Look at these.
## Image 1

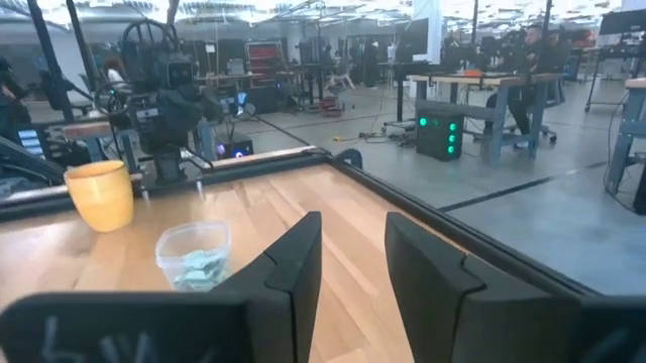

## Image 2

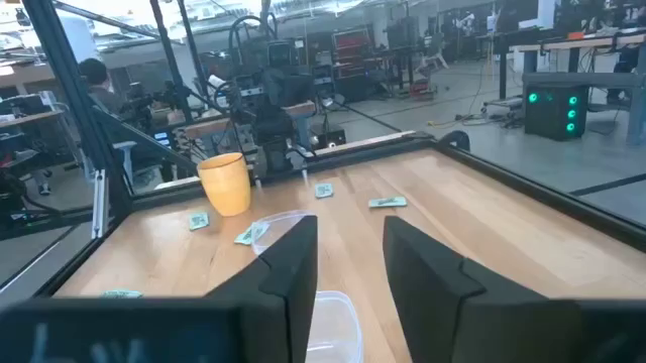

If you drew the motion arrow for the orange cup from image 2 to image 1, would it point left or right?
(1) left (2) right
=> 1
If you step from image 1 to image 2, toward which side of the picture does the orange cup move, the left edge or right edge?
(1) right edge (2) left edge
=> 1
